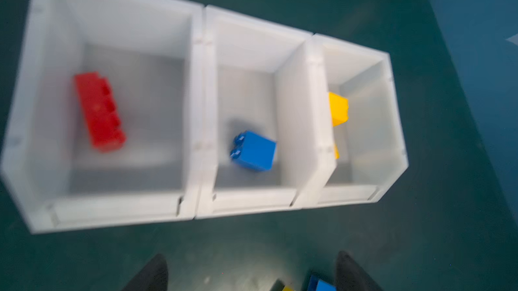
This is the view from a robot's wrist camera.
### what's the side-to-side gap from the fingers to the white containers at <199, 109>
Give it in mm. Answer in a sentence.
It comes to 43 mm left.

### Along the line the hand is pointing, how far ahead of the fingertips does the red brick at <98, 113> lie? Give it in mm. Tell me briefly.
Around 115 mm forward.

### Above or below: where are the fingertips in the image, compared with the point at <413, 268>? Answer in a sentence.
In the image, the fingertips are above the point at <413, 268>.

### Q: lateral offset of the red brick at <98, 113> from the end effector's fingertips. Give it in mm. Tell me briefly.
For the red brick at <98, 113>: 136 mm left.

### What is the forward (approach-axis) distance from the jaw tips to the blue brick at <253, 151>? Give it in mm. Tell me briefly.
Approx. 133 mm.

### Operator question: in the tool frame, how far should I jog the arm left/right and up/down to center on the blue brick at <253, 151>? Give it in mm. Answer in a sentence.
Aligning the claw with the blue brick at <253, 151> in the gripper frame takes 1 mm right and 43 mm down.

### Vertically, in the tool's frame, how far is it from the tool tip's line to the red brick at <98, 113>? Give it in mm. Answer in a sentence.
Move 7 mm up.

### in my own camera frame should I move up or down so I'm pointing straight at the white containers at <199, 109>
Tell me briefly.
Up, as the camera sees it.

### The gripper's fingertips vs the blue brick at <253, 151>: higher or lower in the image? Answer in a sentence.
The gripper's fingertips are lower in the image.

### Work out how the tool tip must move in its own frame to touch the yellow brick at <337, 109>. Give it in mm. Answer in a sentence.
You'd move 114 mm right, 30 mm down and 207 mm forward.

